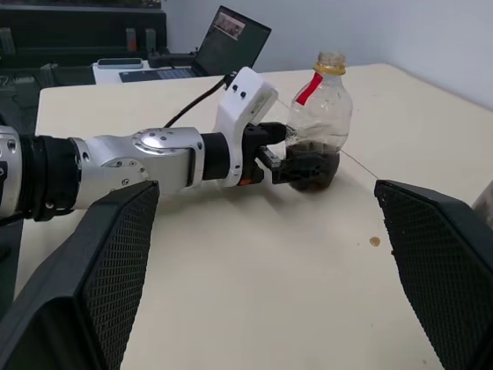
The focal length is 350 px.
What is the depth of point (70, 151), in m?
0.260
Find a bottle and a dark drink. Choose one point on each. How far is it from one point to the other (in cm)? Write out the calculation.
Bottle: at (321, 107), depth ≈ 35.4 cm
Dark drink: at (321, 176), depth ≈ 38.2 cm
Gap across the image ≈ 7.2 cm
Depth gap = 38.2 − 35.4 = 2.8 cm
Distance = √(gap across the image² + depth gap²) = √(7.2² + 2.8²) = 7.7 cm
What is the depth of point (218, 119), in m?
0.337
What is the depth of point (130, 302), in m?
0.078
